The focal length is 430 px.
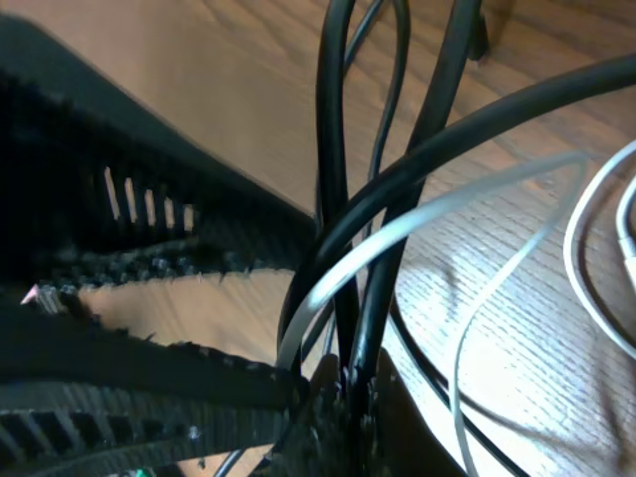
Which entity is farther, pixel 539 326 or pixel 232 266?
pixel 539 326

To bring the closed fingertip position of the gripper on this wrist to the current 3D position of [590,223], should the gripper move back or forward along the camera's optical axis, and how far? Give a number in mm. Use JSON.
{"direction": "forward", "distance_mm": 73}

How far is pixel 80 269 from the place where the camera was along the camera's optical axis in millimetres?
112

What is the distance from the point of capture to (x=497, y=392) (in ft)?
0.66

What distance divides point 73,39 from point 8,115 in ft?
1.75

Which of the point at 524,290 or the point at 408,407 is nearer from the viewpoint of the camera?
the point at 408,407

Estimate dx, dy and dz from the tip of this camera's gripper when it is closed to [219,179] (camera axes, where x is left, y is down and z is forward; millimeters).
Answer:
(27, -47, 1)

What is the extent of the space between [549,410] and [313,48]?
23.3 cm

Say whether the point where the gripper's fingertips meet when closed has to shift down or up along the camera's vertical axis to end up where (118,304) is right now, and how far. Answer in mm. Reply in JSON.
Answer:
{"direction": "down", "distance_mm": 38}

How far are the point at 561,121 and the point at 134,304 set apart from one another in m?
0.43

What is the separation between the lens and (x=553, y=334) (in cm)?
18.0

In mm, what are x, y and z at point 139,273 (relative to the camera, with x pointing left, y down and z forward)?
(46, 9, 114)

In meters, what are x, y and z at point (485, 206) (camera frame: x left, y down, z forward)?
(-0.079, -0.015, 0.197)

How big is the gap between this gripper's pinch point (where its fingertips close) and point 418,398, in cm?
15.3

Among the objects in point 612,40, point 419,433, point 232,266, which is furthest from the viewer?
point 612,40

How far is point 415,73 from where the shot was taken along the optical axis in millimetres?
217

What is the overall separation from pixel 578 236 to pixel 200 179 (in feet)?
0.50

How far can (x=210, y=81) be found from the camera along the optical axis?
33.8cm

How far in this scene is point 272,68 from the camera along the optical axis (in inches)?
11.40

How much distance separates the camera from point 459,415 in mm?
213

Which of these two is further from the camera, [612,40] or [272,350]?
[272,350]

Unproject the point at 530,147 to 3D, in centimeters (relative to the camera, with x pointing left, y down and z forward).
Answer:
(-9.3, -3.9, 18.1)

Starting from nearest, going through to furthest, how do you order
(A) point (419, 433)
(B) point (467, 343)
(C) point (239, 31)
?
(A) point (419, 433) → (B) point (467, 343) → (C) point (239, 31)

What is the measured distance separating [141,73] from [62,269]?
1.177 feet

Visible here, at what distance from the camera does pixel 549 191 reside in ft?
0.58

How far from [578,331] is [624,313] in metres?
0.02

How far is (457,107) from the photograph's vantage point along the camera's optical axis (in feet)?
0.67
